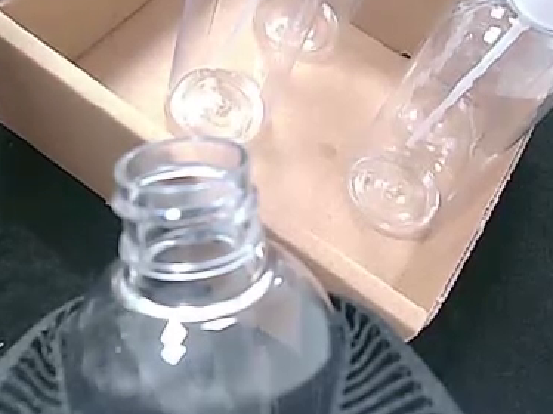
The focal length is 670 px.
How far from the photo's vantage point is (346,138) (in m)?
0.27

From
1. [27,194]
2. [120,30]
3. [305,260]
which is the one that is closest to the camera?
[305,260]

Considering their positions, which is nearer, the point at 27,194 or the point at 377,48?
the point at 27,194

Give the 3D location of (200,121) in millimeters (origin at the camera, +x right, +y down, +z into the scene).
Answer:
(-28, -31, 242)

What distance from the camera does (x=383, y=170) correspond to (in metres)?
0.26

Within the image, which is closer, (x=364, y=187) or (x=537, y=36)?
(x=537, y=36)

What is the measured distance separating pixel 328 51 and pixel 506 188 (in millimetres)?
91

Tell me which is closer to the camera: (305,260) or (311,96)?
(305,260)

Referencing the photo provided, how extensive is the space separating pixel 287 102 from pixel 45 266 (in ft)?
0.37

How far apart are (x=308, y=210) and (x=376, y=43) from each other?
0.306 ft

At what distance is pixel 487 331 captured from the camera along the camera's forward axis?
243 millimetres

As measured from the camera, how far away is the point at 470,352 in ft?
0.78

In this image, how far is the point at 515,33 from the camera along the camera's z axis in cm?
18.7

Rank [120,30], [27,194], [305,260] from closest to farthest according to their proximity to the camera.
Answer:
1. [305,260]
2. [27,194]
3. [120,30]

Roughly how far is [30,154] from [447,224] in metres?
0.15

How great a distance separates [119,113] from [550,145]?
0.19 m

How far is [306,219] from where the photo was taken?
244 millimetres

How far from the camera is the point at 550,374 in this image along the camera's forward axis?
0.793 ft

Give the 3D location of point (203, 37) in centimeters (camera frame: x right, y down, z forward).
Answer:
(-2.3, -5.3, 20.8)

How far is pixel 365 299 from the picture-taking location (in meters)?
0.18

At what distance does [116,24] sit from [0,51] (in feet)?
0.23

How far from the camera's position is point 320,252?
0.18 metres

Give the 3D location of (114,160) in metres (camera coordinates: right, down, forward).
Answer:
(-0.050, -0.014, 0.204)
